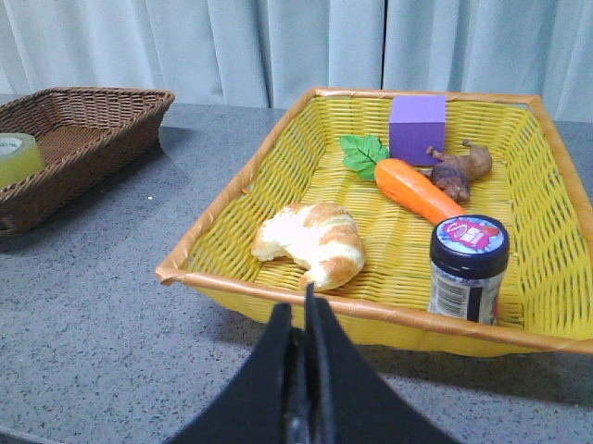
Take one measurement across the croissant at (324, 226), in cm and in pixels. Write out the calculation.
Physical size: about 6.1 cm
Opposite edges: (299, 264), (338, 205)
Size in the image = sqrt((338 - 299)^2 + (264 - 205)^2) = 71 px
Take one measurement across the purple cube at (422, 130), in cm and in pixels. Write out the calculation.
Physical size: about 5.8 cm
Opposite edges: (389, 130), (444, 130)
Size in the image = 444 - 389 = 55 px
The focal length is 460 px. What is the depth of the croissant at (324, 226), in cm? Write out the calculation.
Depth = focal length * physical size / size in the image = 460 * 6.1 / 71 = 39.5 cm
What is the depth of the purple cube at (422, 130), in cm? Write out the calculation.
Depth = focal length * physical size / size in the image = 460 * 5.8 / 55 = 48.5 cm
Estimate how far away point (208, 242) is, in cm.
36.0
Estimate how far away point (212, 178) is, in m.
0.578
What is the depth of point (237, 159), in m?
0.624
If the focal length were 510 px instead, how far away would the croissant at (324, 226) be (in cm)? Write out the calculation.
Depth = focal length * physical size / size in the image = 510 * 6.1 / 71 = 43.8 cm
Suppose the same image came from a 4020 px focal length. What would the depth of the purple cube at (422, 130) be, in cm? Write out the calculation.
Depth = focal length * physical size / size in the image = 4020 * 5.8 / 55 = 423.9 cm
